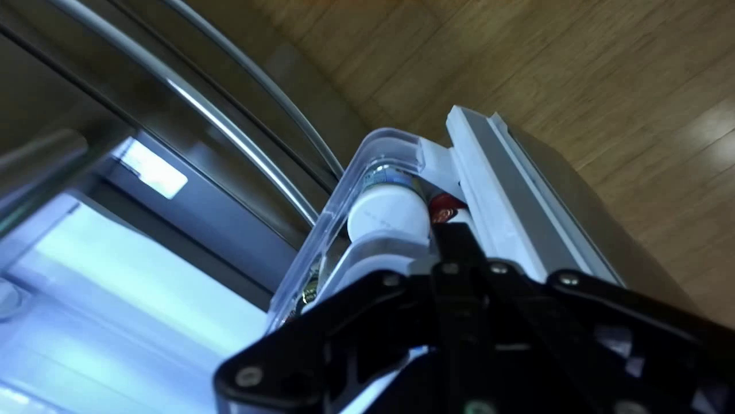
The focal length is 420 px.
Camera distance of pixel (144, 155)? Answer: 0.556 m
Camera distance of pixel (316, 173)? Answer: 0.834 m
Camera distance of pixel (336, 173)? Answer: 0.872 m
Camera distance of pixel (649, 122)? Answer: 1.321 m
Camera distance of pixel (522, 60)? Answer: 1.224 m
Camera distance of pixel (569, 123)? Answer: 1.322 m
